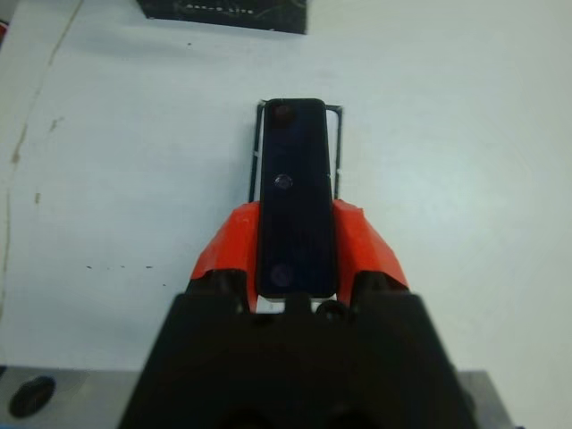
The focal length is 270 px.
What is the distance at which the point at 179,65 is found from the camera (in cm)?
16.9

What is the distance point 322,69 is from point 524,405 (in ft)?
0.78

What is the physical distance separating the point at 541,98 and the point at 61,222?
0.31 m

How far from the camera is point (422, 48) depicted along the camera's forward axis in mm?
172

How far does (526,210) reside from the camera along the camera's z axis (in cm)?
16.2

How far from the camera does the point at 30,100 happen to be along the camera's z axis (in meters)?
0.17

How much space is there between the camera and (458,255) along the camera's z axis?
16.0cm

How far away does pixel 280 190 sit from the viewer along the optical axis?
11.0cm

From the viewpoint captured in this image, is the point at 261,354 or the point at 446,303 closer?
the point at 261,354

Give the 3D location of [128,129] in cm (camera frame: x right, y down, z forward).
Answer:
(-10.3, -6.4, 16.5)

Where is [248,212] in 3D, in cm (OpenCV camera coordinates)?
(-1.8, -0.8, 10.5)

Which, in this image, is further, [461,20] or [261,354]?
[461,20]

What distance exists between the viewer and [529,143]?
16.7cm

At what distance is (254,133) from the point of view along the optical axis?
0.17m

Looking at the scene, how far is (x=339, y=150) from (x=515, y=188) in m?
0.11

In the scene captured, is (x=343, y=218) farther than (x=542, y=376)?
No
